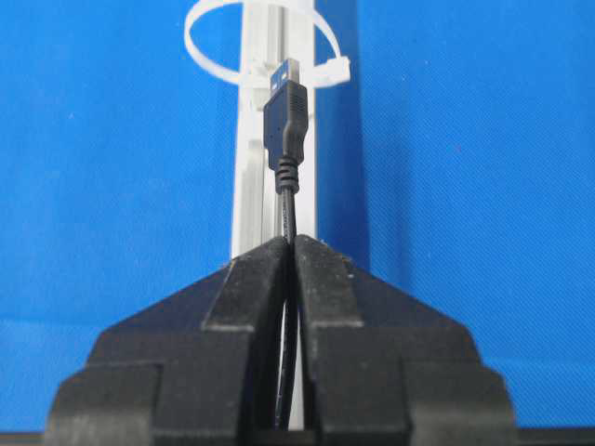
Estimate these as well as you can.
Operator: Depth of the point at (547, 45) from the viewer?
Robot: That's 28.4 cm.
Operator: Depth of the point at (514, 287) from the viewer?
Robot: That's 23.2 cm.
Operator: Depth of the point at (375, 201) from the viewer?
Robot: That's 24.7 cm.
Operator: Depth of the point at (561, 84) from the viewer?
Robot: That's 27.4 cm.
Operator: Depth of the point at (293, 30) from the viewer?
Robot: That's 25.8 cm.
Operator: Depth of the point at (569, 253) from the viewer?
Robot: That's 23.8 cm.
